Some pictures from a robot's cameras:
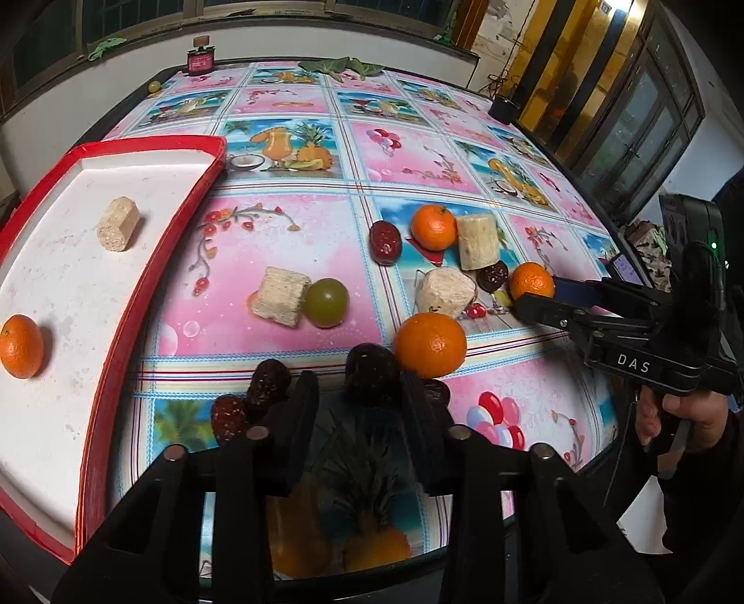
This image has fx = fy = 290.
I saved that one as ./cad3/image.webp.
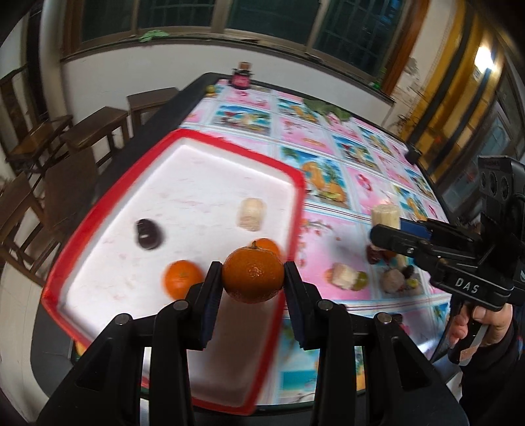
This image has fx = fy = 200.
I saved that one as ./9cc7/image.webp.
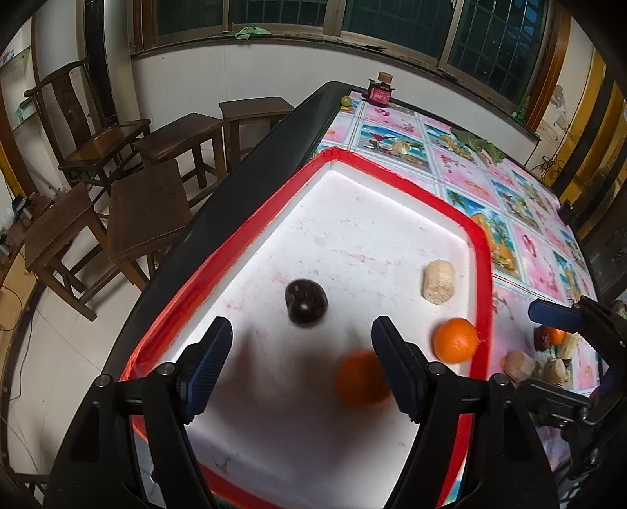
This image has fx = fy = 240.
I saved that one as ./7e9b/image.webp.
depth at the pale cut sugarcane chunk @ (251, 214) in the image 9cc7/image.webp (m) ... 0.217
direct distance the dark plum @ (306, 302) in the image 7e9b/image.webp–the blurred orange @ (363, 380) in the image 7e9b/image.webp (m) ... 0.057
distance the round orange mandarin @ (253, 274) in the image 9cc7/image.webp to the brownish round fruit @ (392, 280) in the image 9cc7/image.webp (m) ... 0.227
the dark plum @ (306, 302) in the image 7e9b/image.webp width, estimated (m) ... 0.026
